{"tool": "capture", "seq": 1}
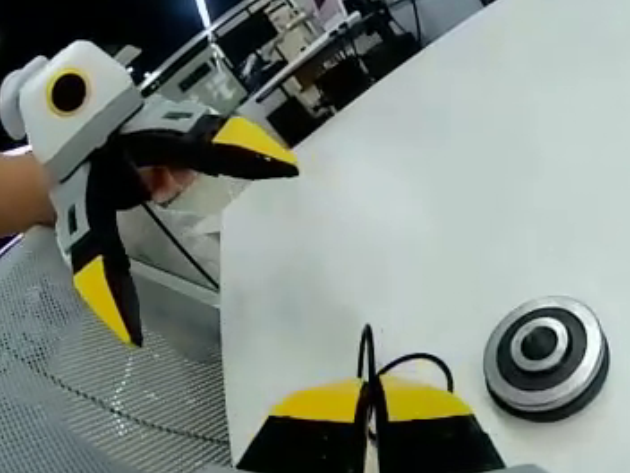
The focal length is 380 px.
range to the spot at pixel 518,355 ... 10 cm
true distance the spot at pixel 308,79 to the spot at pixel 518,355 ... 353 cm
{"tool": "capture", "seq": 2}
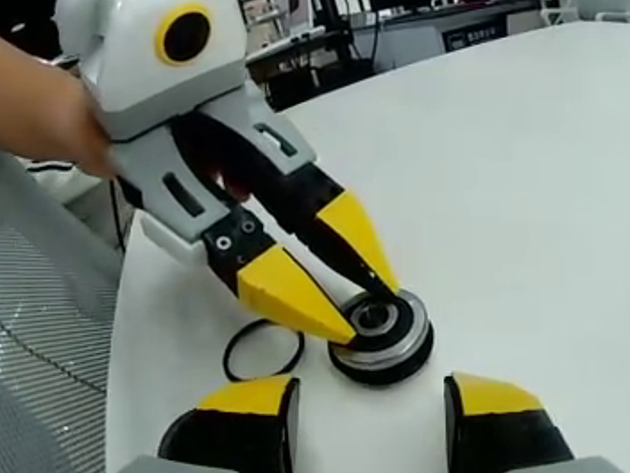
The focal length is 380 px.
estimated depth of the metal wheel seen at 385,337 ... 14 cm
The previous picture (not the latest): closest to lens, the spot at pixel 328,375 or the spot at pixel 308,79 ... the spot at pixel 328,375
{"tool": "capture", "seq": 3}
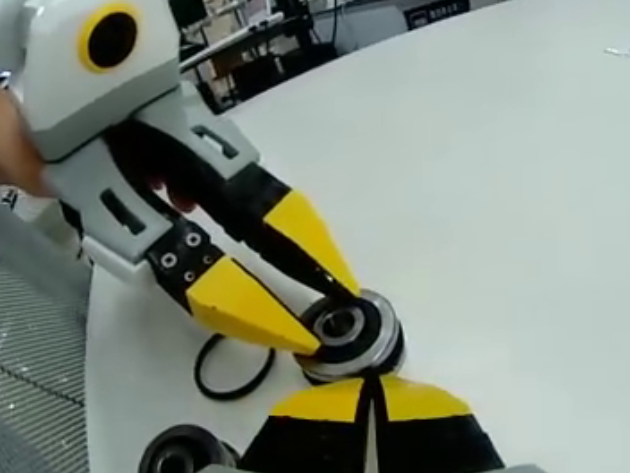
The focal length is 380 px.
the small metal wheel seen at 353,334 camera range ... 13 cm
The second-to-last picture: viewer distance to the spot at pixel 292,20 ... 84 cm
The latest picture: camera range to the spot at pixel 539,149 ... 21 cm
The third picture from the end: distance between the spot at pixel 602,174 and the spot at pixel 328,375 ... 17 cm
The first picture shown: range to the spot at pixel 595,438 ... 8 cm
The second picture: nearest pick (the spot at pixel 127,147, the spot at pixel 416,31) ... the spot at pixel 127,147
